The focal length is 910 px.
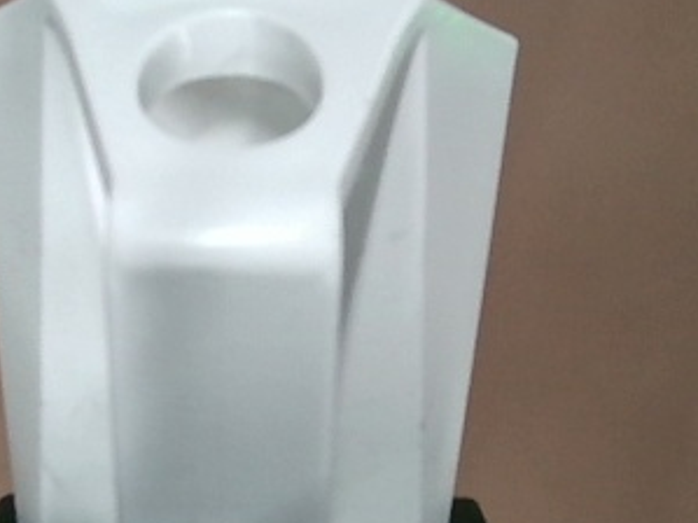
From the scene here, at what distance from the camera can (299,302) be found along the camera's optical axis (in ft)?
0.315

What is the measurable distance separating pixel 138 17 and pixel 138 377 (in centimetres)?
4.1

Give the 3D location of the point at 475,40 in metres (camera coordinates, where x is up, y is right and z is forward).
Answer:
(0.028, 0.016, 0.114)

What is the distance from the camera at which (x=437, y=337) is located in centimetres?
11.6

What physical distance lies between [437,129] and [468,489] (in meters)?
0.557

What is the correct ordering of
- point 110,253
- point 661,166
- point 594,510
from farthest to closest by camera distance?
point 661,166, point 594,510, point 110,253

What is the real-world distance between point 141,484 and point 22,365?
0.075ft

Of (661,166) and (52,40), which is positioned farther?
(661,166)

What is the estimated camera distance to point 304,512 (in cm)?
10.7

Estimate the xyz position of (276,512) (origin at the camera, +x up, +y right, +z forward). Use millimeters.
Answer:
(-29, -9, 106)

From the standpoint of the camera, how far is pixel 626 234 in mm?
682

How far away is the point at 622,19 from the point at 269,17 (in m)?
0.664

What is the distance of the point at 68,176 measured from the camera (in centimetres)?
10.2

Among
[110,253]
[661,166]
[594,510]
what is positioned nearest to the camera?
[110,253]

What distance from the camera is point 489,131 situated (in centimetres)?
11.7

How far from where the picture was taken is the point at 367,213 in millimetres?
103

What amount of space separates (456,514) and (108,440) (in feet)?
0.216

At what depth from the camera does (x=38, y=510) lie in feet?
0.385

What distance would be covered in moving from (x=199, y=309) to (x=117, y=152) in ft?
0.062

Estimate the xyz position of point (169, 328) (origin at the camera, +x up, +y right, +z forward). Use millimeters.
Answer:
(-7, -19, 96)

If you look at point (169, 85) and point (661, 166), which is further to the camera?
point (661, 166)

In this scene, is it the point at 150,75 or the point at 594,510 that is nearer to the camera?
the point at 150,75

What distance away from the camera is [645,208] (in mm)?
687
